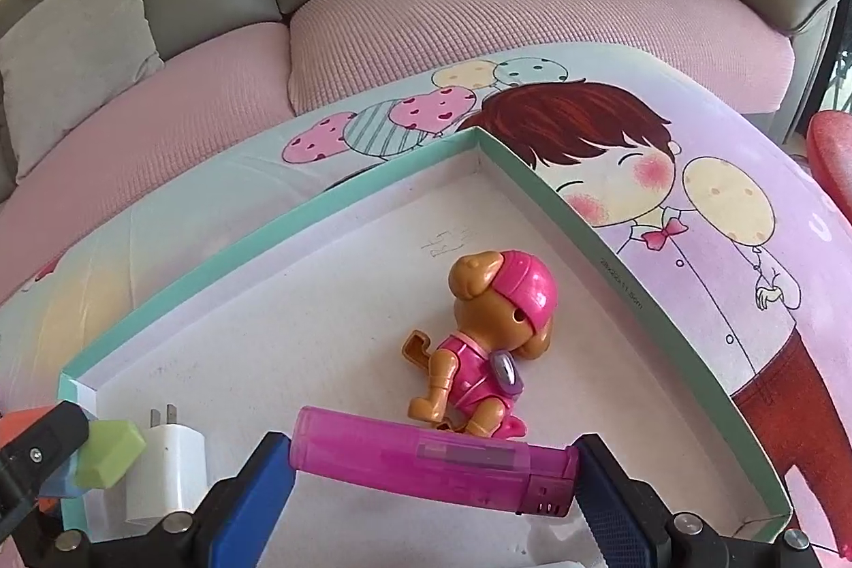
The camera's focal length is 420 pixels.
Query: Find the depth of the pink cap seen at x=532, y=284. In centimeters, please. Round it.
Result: 14 centimeters
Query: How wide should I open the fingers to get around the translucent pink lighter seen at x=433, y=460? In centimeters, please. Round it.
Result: 2 centimeters
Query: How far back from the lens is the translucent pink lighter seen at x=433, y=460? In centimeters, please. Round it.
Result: 10 centimeters
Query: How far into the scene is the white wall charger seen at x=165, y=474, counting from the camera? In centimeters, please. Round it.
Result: 14 centimeters
